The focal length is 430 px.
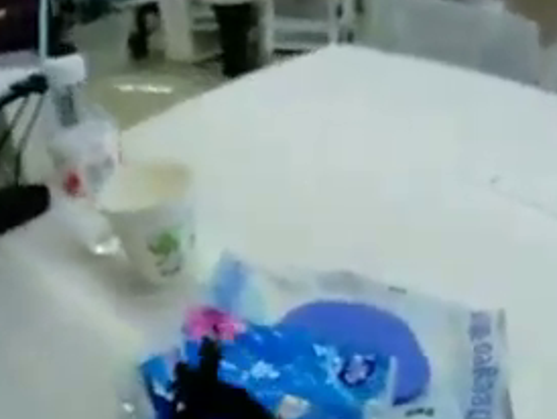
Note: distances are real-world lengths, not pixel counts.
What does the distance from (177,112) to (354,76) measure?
36.3 centimetres

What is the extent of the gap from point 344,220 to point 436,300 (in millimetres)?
132

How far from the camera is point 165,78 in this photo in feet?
11.598

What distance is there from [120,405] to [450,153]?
0.469 metres

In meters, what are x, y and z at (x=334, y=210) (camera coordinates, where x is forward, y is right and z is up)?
(0.411, 0.053, 0.000)

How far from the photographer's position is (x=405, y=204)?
1.371 feet

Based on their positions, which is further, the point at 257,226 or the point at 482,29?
the point at 482,29

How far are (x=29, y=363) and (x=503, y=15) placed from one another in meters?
1.181

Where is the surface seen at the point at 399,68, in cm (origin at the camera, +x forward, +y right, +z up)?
(89.8, 26.9, 31.7)

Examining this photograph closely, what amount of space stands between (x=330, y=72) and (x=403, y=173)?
1.471 ft

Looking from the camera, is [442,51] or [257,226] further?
[442,51]

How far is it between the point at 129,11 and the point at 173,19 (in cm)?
96.9

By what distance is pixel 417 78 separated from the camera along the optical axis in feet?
2.714

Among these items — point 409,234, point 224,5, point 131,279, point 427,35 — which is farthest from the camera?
point 224,5

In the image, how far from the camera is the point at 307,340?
0.251 metres

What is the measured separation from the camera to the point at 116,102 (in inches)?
120.20

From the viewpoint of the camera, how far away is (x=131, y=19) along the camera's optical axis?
420.6cm

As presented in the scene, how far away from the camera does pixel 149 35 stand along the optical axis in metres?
4.173

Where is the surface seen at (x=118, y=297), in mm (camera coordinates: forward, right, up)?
(316, -124, -67)

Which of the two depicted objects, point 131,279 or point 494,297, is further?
point 131,279

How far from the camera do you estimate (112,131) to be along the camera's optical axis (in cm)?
33.3

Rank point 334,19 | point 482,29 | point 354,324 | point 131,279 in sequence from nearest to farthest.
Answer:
point 354,324, point 131,279, point 482,29, point 334,19

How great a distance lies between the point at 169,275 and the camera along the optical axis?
1.043 feet
